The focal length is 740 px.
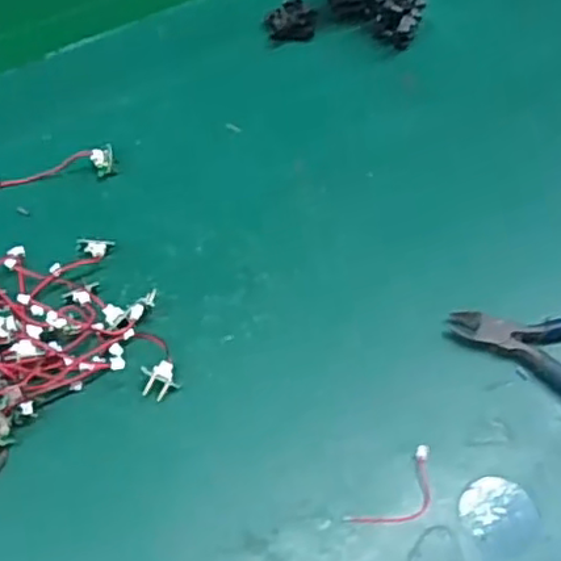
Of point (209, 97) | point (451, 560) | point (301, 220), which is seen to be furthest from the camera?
point (209, 97)

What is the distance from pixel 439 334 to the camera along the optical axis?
327mm

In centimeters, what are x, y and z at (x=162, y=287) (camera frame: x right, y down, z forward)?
(-5.4, 0.3, 33.5)

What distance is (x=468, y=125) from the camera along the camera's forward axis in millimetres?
400

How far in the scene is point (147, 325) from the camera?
1.057 ft

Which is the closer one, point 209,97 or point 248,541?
point 248,541

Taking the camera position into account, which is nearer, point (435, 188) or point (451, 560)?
point (451, 560)

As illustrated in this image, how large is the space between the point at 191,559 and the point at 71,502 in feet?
0.167

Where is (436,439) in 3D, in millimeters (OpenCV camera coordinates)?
(62, 64, 299)

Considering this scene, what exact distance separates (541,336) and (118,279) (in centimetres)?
18.6

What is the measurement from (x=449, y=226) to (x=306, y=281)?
7.8 centimetres

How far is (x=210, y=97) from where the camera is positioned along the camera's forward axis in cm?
39.8

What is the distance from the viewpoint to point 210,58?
41.3cm

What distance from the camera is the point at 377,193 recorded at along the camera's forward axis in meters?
0.370

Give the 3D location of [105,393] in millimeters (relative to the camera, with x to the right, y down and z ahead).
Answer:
(-72, 47, 302)

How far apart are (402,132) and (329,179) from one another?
5.2cm

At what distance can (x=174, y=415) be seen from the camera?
30.3 centimetres

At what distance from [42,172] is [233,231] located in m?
0.101

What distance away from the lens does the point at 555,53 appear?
436 mm

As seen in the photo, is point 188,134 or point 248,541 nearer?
point 248,541

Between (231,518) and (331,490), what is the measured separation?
0.133ft

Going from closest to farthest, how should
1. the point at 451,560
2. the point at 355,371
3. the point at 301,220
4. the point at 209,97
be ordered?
the point at 451,560 → the point at 355,371 → the point at 301,220 → the point at 209,97

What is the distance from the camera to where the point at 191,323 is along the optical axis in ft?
1.068
